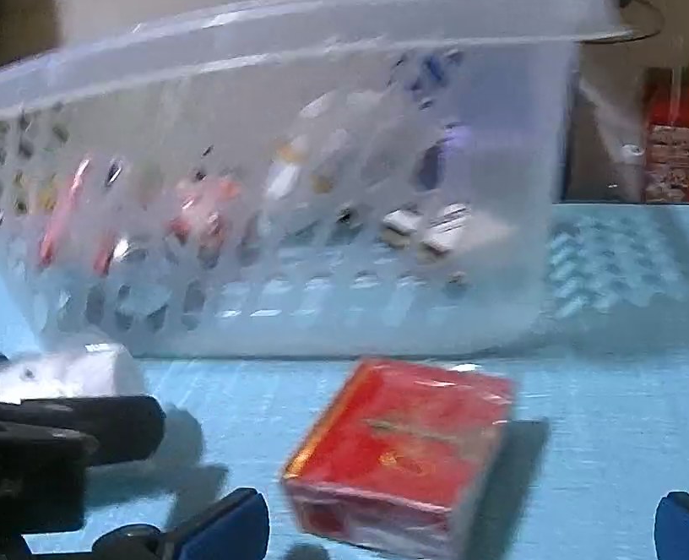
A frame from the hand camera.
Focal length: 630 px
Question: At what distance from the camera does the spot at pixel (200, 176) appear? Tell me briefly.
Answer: 203 mm.

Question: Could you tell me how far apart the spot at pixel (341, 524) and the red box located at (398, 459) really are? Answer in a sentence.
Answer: It's about 23 mm.

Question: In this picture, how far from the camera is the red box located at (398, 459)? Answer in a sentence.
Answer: The red box located at (398, 459) sits about 153 mm away.

